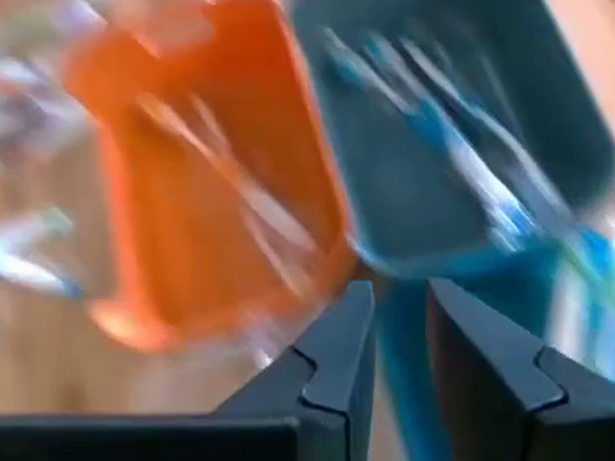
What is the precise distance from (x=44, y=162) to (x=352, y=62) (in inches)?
9.71

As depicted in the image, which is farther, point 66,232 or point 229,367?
point 66,232

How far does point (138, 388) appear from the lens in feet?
1.18

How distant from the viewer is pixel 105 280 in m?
0.39

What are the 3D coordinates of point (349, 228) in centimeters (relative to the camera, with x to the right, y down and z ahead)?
(2.2, -0.1, 27.0)

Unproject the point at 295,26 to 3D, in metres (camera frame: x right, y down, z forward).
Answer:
(-0.007, -0.130, 0.336)

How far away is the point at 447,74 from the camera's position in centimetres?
34.7

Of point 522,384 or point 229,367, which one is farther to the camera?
point 229,367

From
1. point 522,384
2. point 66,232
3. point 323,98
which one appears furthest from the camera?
point 66,232

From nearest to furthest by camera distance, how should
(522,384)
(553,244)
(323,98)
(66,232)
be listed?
(522,384)
(553,244)
(323,98)
(66,232)

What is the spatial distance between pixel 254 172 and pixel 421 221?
0.12 metres

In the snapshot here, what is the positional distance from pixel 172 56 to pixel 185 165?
7.5 centimetres

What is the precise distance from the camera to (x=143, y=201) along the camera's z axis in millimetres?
372

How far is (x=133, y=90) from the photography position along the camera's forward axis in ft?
1.24

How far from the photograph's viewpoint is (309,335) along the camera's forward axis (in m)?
0.08

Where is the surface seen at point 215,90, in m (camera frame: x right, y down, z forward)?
(-0.067, -0.103, 0.394)

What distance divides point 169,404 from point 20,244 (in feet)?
0.54

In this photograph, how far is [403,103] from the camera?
359 mm

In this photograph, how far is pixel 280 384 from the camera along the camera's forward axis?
6.5 cm

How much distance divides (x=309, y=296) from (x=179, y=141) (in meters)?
0.18

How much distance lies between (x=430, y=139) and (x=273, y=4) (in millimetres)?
131

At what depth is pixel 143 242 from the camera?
1.164 feet

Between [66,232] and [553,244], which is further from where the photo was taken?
[66,232]
